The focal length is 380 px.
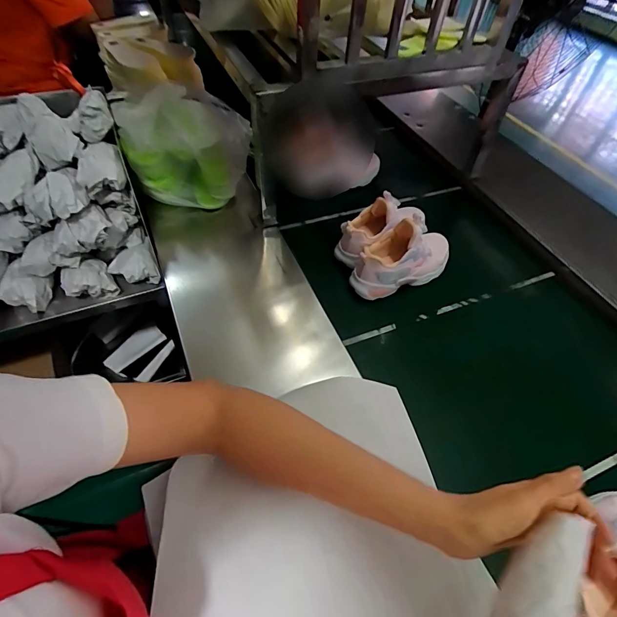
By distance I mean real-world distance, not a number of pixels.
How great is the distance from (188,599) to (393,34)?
0.796m

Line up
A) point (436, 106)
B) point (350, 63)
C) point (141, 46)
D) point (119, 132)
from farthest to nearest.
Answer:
point (436, 106)
point (141, 46)
point (119, 132)
point (350, 63)

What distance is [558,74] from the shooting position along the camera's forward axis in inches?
58.04

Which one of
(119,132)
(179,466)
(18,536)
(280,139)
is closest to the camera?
(18,536)

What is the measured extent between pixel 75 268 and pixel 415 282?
617 millimetres

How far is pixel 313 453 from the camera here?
13.75 inches

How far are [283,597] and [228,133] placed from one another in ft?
2.545

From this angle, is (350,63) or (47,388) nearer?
(47,388)

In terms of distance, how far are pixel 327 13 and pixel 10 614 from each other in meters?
0.855

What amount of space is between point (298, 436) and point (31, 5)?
157.6 cm

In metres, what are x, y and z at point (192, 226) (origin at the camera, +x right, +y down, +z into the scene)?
(-0.259, -0.184, 0.850)

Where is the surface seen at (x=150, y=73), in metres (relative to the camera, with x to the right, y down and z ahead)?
(-0.416, -0.618, 1.003)

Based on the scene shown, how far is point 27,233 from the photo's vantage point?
0.641m

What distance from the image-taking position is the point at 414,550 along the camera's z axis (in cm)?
35.4

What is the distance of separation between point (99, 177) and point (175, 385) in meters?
0.456

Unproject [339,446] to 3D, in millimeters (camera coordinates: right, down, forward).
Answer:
(28, 125, 345)

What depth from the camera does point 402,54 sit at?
63.5 centimetres

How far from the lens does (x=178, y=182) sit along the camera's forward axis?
774 mm

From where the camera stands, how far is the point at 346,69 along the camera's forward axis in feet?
1.994

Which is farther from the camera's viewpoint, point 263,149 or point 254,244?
point 254,244

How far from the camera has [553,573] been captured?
0.902 ft

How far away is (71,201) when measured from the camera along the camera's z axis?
23.58 inches

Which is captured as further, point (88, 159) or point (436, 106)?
point (436, 106)
